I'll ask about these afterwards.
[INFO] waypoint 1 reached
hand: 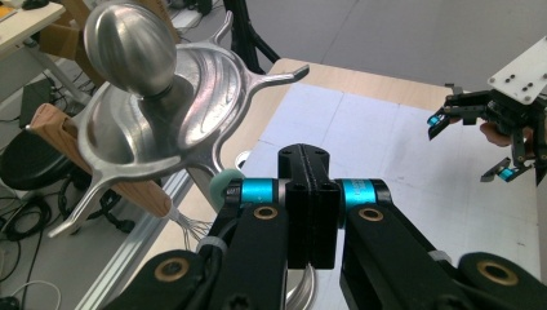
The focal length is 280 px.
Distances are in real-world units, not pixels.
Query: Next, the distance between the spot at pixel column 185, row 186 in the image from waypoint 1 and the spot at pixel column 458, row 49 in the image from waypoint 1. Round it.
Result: 1.7 m
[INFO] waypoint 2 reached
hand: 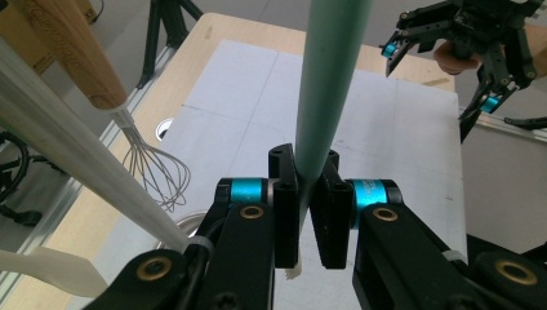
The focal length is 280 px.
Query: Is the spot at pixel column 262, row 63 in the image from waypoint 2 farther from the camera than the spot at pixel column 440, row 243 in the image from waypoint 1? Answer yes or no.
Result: yes
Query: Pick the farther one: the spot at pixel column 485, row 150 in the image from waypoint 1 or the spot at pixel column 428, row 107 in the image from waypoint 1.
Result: the spot at pixel column 428, row 107 in the image from waypoint 1
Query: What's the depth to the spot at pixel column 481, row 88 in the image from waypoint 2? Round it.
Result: 0.3 m
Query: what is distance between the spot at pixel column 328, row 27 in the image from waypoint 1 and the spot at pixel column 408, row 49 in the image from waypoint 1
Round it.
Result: 0.5 m
